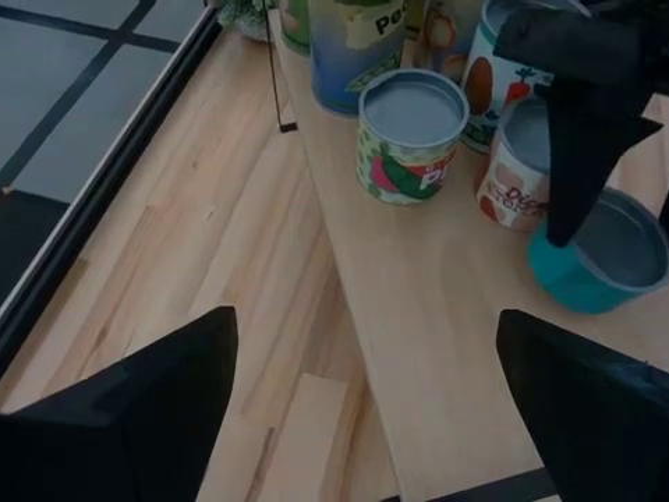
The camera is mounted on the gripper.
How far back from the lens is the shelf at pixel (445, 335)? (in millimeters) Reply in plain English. The estimated depth of the shelf at pixel (445, 335) from the camera is 257 mm.
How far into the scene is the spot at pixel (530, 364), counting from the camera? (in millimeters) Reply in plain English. Measured from the camera, the spot at pixel (530, 364) is 92 mm away.
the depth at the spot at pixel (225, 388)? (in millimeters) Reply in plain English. From where the picture was taken, the spot at pixel (225, 388) is about 97 mm away.
